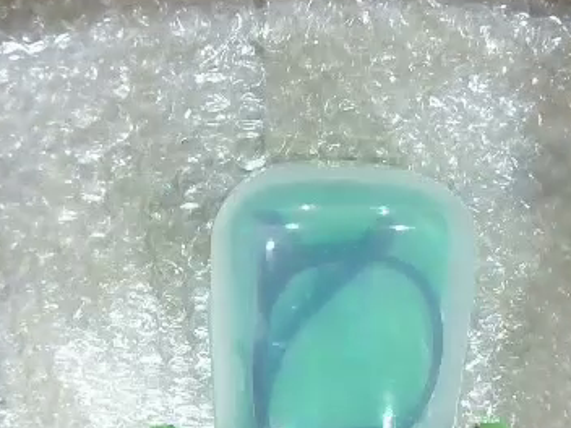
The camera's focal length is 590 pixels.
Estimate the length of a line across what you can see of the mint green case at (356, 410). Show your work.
Real span ≈ 6.3 cm
Endpoints: (216, 408), (453, 413)
Span in the image = sqrt((453 - 216)^2 + (413 - 408)^2) = 237 px
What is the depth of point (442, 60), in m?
0.138
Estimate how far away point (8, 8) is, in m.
0.114
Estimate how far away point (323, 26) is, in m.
0.131
